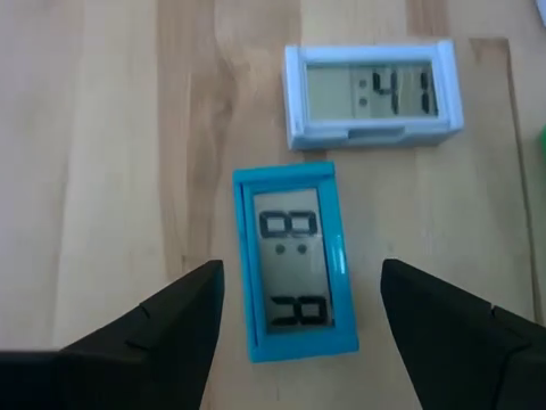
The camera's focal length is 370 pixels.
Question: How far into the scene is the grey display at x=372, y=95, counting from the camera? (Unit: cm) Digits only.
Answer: 13.2

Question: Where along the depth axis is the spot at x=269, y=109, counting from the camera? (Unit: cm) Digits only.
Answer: 14.2

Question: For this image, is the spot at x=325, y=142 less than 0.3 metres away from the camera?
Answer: Yes.

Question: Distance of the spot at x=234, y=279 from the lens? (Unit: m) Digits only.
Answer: 0.129

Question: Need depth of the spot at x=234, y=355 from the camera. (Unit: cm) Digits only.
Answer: 12.4

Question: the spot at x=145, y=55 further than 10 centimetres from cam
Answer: Yes.

